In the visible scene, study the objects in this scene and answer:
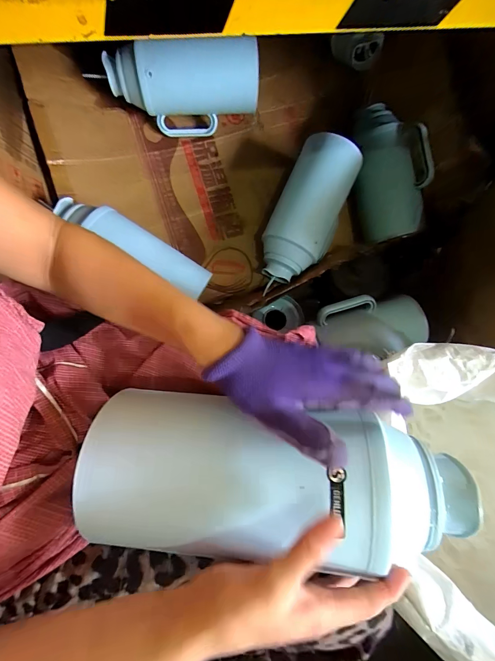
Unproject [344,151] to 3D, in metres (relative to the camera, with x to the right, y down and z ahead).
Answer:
(0.214, -0.396, 0.677)

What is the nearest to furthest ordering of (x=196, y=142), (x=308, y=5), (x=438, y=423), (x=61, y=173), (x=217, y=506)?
(x=217, y=506) < (x=308, y=5) < (x=438, y=423) < (x=61, y=173) < (x=196, y=142)

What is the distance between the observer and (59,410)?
330 millimetres

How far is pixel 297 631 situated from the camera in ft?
0.686

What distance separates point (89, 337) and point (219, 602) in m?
0.327

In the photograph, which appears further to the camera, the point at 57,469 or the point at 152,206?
the point at 152,206

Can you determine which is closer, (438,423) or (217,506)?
(217,506)

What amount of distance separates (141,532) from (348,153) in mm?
777

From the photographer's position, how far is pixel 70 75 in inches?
28.07

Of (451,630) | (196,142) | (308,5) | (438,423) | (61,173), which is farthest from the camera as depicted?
(196,142)

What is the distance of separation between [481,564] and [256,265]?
2.368 ft

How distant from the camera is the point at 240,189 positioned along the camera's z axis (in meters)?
0.836

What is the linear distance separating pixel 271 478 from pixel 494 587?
1.395 ft

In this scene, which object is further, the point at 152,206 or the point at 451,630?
the point at 152,206

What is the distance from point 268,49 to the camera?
76.2cm

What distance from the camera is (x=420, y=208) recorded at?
29.71 inches

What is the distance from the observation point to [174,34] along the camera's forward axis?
0.293 metres

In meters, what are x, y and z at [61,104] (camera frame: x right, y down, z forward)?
(-0.451, -0.547, 0.751)

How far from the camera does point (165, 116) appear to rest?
0.772 m

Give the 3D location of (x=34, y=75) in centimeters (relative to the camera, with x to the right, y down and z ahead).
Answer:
(-48.2, -57.9, 70.5)

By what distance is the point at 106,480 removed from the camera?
0.859 ft

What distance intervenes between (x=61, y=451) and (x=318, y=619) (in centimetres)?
27.6

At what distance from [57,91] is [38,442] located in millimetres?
829
